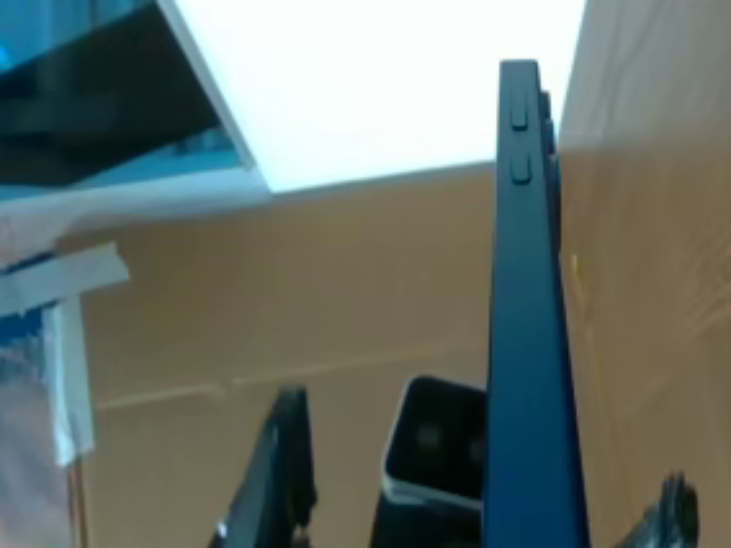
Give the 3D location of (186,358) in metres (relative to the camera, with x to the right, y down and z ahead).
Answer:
(-0.188, 0.094, 0.945)

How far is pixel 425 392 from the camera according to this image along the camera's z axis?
281 mm

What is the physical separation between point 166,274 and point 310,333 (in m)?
0.172

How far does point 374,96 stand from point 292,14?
5.61 inches

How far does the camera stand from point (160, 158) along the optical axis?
102.5cm

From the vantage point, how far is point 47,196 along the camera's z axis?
1.015 meters

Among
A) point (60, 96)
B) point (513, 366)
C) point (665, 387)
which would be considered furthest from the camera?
point (60, 96)

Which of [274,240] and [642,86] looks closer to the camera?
[642,86]

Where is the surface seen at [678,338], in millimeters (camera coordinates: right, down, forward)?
(238, 48, 607)

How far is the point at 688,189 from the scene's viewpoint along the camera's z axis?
1.767 feet

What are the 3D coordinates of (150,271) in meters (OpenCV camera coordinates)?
(-0.231, 0.000, 0.980)

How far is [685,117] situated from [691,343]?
165 mm

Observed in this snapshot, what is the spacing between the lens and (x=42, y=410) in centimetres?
93.6

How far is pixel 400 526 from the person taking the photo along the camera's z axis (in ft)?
0.881

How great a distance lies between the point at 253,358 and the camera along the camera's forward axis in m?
0.942

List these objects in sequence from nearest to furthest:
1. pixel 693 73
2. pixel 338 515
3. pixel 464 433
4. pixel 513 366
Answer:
pixel 513 366
pixel 464 433
pixel 693 73
pixel 338 515

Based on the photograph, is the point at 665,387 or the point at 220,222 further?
the point at 220,222

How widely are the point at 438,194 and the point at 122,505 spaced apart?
486mm

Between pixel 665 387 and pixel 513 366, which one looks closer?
pixel 513 366

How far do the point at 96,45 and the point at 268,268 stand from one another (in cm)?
27.8

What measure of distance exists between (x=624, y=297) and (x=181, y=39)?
460 millimetres

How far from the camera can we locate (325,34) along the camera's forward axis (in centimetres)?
78.9

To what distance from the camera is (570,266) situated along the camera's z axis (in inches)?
38.26
